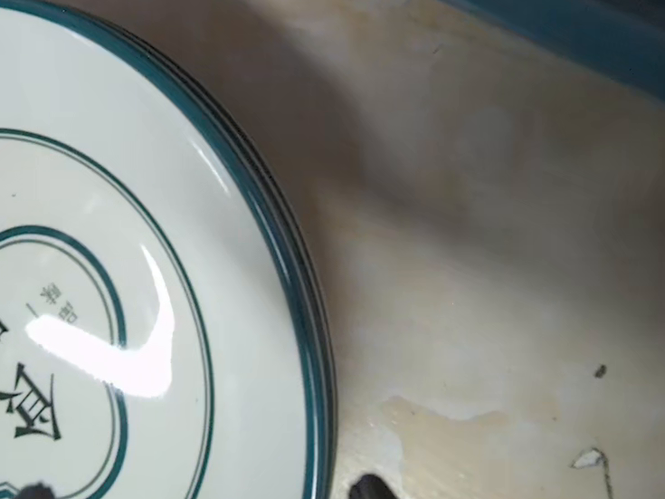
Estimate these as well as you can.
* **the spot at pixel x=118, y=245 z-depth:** 16.6 centimetres
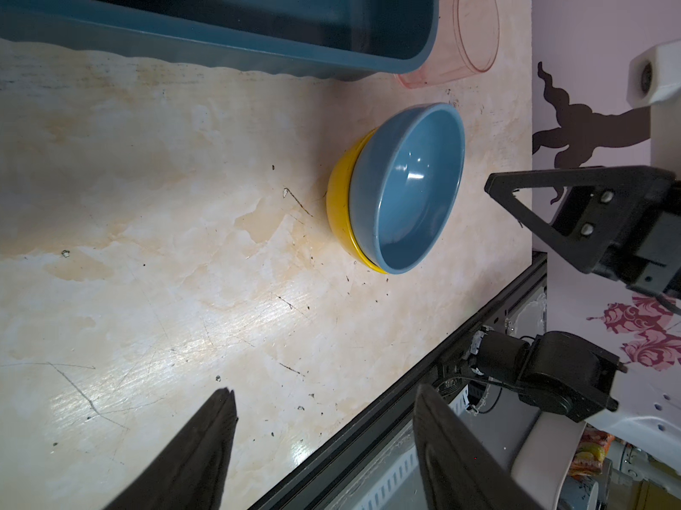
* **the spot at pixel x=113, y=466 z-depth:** 17.6 centimetres
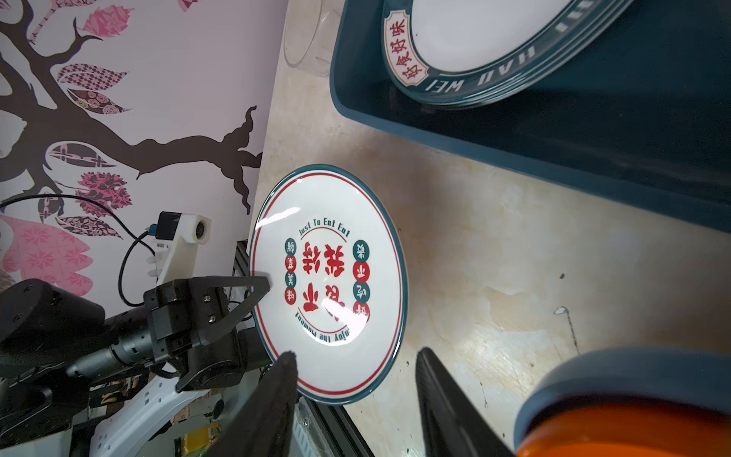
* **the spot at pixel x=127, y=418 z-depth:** 38.8 centimetres
